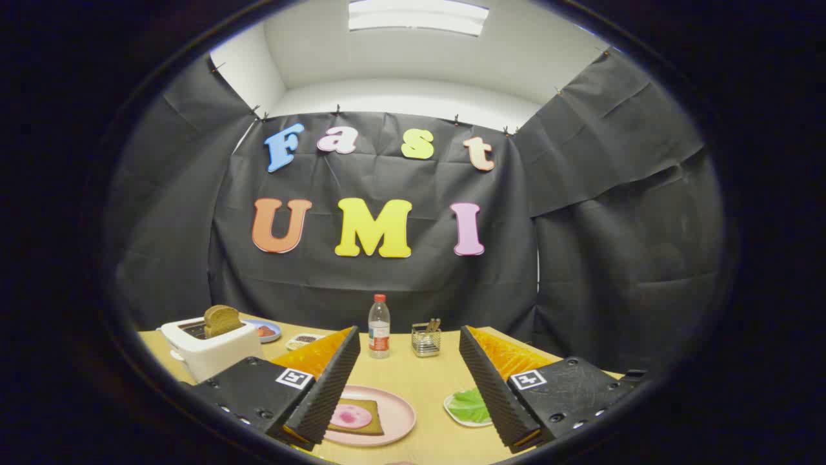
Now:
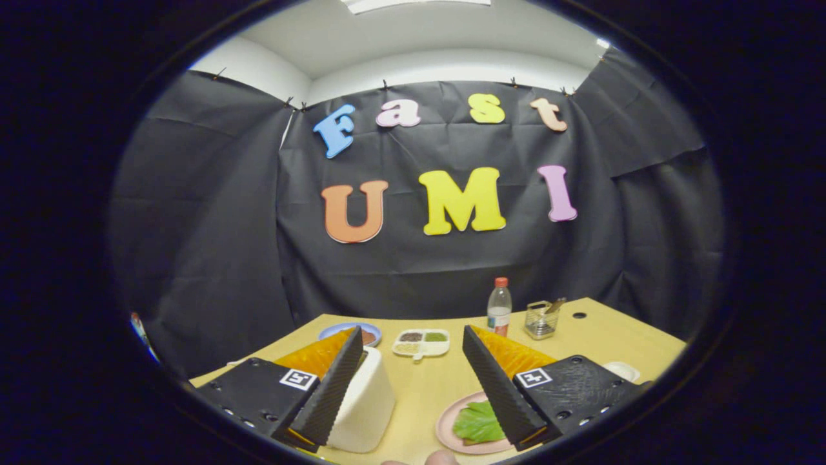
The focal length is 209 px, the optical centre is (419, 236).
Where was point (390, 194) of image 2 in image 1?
[311, 213]
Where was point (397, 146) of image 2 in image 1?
[327, 170]
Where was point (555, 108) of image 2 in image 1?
[487, 148]
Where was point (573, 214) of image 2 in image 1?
[480, 250]
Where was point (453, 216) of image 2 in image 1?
[363, 241]
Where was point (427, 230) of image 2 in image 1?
[338, 250]
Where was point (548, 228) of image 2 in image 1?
[452, 260]
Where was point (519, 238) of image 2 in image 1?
[422, 268]
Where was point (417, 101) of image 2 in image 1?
[358, 130]
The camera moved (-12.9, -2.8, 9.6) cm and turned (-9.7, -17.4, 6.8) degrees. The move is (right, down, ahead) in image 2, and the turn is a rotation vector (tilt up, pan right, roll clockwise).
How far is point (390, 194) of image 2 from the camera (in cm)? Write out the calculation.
Same point in image 1: (311, 213)
Lens distortion: too large to triangulate
Depth by eye ≈ 89.4 cm
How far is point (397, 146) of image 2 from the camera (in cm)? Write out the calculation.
Same point in image 1: (327, 170)
Lens distortion: too large to triangulate
Depth by eye ≈ 90.8 cm
